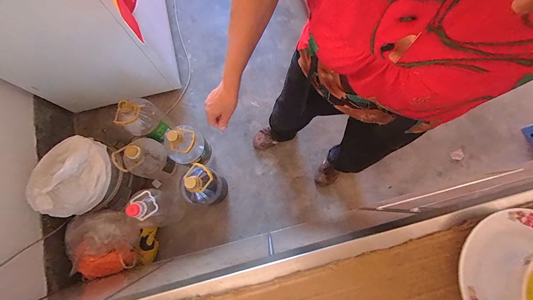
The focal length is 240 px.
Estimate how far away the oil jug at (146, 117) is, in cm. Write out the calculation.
Endpoints: (117, 103), (166, 132)
Real size ≈ 24.7 cm
Size in pixels = √((166 - 117)² + (132 - 103)²) = 57 px
Distance = focal length × real size / size in pixels = 240 × 24.7 / 57 = 104.0 cm
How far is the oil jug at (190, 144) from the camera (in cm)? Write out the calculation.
Endpoints: (164, 145), (210, 145)
Real size ≈ 19.2 cm
Size in pixels = 210 - 164 = 46 px
Distance = focal length × real size / size in pixels = 240 × 19.2 / 46 = 100.2 cm
